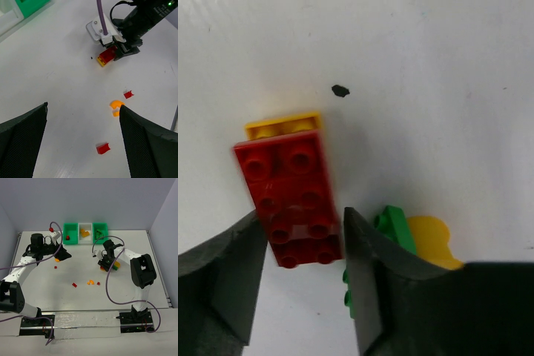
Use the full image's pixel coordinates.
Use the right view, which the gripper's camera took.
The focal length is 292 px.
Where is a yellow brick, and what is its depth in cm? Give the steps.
Position in the image: (283, 125)
Edge pixels: (246, 132), (321, 119)
Size in the image = √((321 − 246)² + (132 − 119)²) = 76 px
Real size ≈ 3.6 cm
Depth = focal length × real size ÷ size in the image = 292 × 3.6 ÷ 76 = 13.8 cm
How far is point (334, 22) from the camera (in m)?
0.113
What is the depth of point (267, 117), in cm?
13.5
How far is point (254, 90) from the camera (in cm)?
12.9
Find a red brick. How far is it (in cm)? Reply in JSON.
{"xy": [291, 184], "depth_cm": 11.6}
